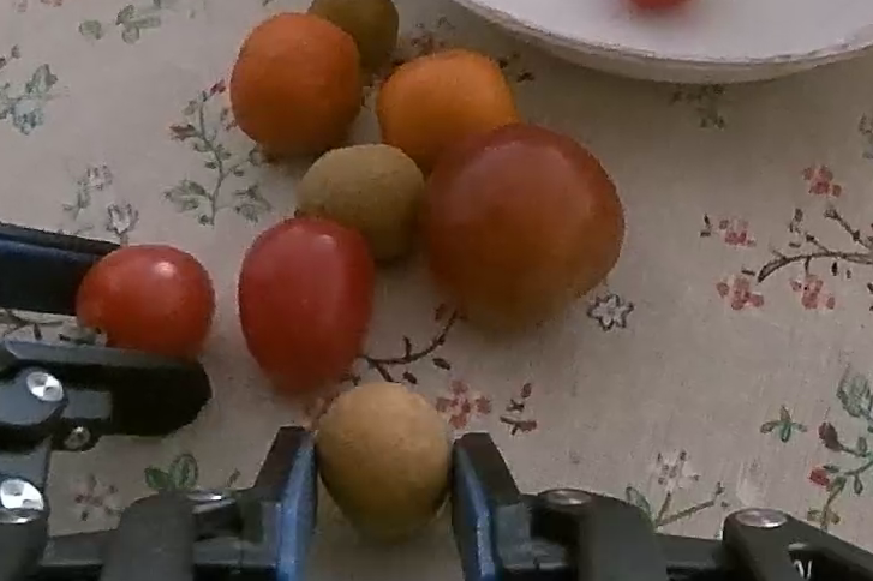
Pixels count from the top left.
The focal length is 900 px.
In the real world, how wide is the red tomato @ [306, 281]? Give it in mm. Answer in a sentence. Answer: In reality, the red tomato @ [306, 281] is 28 mm wide.
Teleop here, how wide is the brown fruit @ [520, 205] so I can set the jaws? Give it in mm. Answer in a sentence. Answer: A grasp on the brown fruit @ [520, 205] requires a jaw opening of about 42 mm.
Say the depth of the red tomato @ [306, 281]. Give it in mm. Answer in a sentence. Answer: In this image, the depth of the red tomato @ [306, 281] is roughly 180 mm.
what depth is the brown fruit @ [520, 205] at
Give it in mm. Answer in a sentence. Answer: In camera coordinates, the brown fruit @ [520, 205] has a depth of 177 mm.
